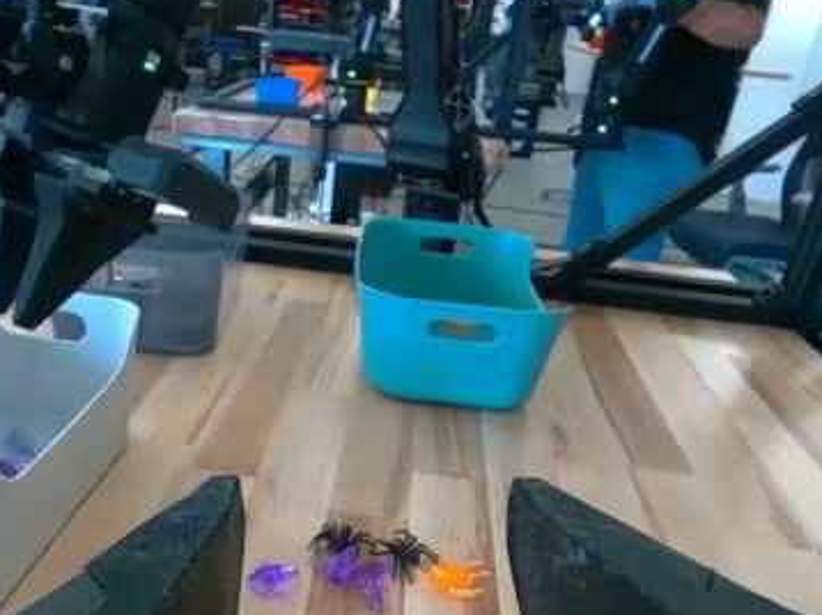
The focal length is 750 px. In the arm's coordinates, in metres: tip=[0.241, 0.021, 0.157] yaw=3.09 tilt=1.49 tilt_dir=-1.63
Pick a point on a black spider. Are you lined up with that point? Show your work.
Black spider: pixel (405, 549)
Going straight down, the gripper lands: below the picture
Gap right in the picture ≈ 0.045 m
Gap up in the picture ≈ 0.213 m
Picture right, in the arm's axes = (cos(yaw), sin(yaw)) = (cos(3.09), sin(3.09)) = (-0.999, 0.052)
Picture up, in the arm's axes = (-sin(yaw), cos(yaw)) = (-0.052, -0.999)
Move = gap right × picture right + gap up × picture up = 0.045 × (-0.999, 0.052) + 0.213 × (-0.052, -0.999) = (-0.056, -0.210) m
New position = tip + move = (0.241, 0.021) + (-0.056, -0.210) = (0.185, -0.189) m
Distance to move = √((-0.056)² + (-0.210)²) = 0.217 m
Lined up (within 0.02 m)? 0.217 ≥ 0.02, so no
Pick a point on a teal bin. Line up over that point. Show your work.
Teal bin: pixel (471, 320)
Going straight down, the gripper lands: below the picture
Gap right in the picture ≈ 0.093 m
Gap up in the picture ≈ 0.352 m
Picture right, in the arm's axes = (cos(yaw), sin(yaw)) = (cos(3.09), sin(3.09)) = (-0.999, 0.052)
Picture up, in the arm's axes = (-sin(yaw), cos(yaw)) = (-0.052, -0.999)
Move = gap right × picture right + gap up × picture up = 0.093 × (-0.999, 0.052) + 0.352 × (-0.052, -0.999) = (-0.111, -0.347) m
New position = tip + move = (0.241, 0.021) + (-0.111, -0.347) = (0.130, -0.326) m
Distance to move = √((-0.111)² + (-0.347)²) = 0.364 m
Already lined up (within 0.02 m)? 0.364 ≥ 0.02, so no
